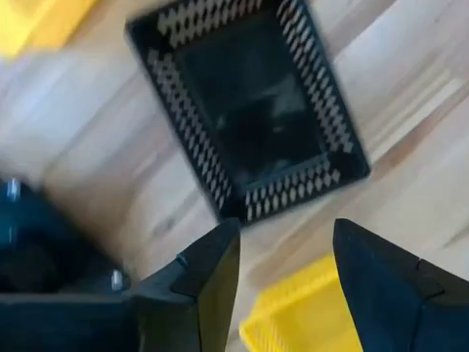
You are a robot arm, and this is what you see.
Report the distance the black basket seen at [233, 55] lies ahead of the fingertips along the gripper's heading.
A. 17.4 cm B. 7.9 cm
A
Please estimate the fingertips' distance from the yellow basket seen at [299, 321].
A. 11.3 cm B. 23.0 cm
B
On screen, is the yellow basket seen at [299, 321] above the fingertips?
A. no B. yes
A
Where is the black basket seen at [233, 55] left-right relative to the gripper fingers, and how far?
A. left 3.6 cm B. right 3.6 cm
A
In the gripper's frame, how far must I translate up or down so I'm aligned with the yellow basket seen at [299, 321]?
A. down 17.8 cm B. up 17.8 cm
A
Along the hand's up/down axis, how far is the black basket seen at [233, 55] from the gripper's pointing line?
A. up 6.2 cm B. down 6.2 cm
A
